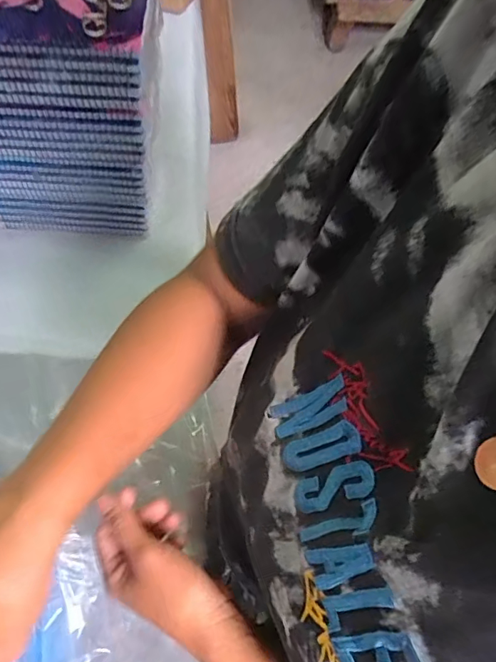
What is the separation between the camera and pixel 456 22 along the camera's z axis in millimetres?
206

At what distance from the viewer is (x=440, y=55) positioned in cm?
21.0

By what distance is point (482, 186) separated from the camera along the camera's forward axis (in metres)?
0.195

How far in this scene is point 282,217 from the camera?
275mm

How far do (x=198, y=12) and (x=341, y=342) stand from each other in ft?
2.922

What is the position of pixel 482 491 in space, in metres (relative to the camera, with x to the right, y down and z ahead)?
(0.077, 0.057, 0.172)

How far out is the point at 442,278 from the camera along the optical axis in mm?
202

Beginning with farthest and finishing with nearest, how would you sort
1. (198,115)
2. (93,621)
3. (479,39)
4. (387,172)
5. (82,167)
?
(198,115) → (82,167) → (93,621) → (387,172) → (479,39)

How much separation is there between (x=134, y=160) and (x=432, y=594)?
0.500 metres

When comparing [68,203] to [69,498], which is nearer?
[69,498]

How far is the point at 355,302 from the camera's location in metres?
0.234

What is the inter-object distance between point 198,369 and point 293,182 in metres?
0.115

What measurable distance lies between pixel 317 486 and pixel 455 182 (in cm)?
13.9

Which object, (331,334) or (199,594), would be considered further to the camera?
(199,594)

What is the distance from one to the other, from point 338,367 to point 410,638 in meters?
0.116

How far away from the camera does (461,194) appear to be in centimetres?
20.1

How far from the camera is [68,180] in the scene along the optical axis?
566mm

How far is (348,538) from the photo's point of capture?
8.17 inches

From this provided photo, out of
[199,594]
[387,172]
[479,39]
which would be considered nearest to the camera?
[479,39]

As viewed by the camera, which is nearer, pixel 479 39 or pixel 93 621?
pixel 479 39

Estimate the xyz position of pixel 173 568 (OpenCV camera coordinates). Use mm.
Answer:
(-48, 152, 280)

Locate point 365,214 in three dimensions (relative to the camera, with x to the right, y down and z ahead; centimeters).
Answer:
(4.9, -4.8, 24.3)

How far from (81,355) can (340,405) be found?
382 mm
